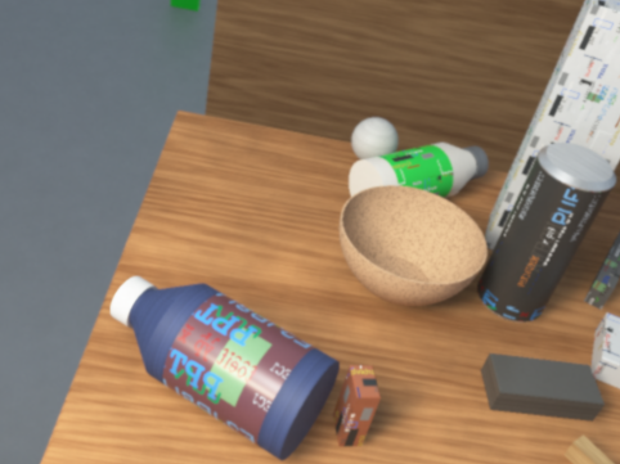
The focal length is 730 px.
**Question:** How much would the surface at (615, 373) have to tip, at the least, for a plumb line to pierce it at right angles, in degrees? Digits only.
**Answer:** 90

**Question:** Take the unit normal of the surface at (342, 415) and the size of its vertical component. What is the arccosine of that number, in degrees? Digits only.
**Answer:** 89

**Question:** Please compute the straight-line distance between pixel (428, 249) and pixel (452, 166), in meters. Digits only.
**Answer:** 0.089

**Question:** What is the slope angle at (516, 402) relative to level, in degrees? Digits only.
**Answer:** 90

